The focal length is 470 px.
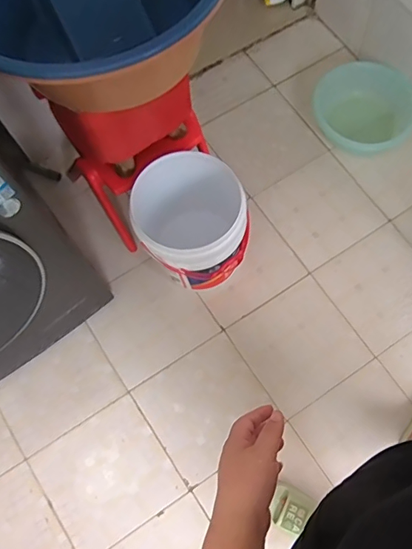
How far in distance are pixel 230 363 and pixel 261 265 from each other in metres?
0.30

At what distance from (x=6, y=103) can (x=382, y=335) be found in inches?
47.07

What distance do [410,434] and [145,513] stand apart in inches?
27.83

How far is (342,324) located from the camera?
1.29m

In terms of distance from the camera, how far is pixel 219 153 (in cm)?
152.3

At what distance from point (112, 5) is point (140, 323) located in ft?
2.44

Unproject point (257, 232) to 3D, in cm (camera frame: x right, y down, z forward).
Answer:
(15.6, -12.0, 139.3)

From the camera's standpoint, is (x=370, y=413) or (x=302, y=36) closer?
(x=370, y=413)

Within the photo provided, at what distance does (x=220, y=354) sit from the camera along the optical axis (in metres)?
1.29

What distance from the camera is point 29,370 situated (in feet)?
4.33

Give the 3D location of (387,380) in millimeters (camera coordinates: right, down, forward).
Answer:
(503, 295, 1222)

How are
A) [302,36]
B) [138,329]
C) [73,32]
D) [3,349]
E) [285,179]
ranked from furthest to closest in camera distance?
[302,36]
[285,179]
[138,329]
[3,349]
[73,32]

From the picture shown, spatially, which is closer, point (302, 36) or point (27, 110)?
point (27, 110)

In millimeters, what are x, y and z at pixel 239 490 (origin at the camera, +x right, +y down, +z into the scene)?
(28, 180, 371)

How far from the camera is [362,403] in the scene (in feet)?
3.97

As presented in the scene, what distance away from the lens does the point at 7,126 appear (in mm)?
1405

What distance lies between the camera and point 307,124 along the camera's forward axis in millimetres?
1550

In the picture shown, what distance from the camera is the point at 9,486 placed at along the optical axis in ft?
3.94

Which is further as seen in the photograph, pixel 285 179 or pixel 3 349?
pixel 285 179

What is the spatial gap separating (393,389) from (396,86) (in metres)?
0.95

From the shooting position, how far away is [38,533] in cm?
114.5

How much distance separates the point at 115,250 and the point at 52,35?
62.4cm

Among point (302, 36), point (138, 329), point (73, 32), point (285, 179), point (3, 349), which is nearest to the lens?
point (73, 32)
